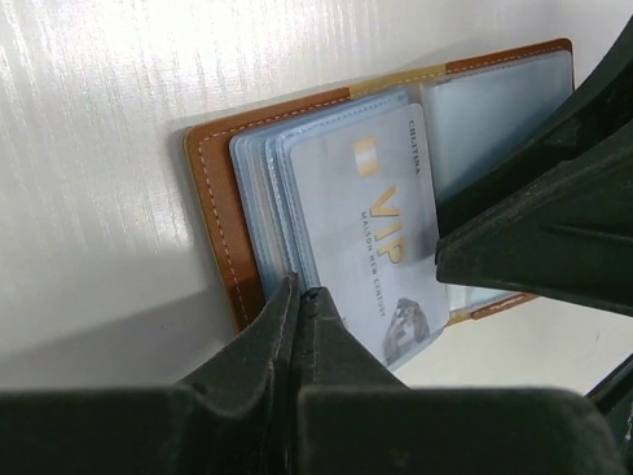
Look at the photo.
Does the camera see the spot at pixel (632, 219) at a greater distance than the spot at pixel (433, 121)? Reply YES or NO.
NO

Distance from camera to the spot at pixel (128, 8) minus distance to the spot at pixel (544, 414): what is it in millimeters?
91

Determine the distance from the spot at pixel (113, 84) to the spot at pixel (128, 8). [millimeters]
19

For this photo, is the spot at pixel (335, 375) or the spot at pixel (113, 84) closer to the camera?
spot at pixel (335, 375)

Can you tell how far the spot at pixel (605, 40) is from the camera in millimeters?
258

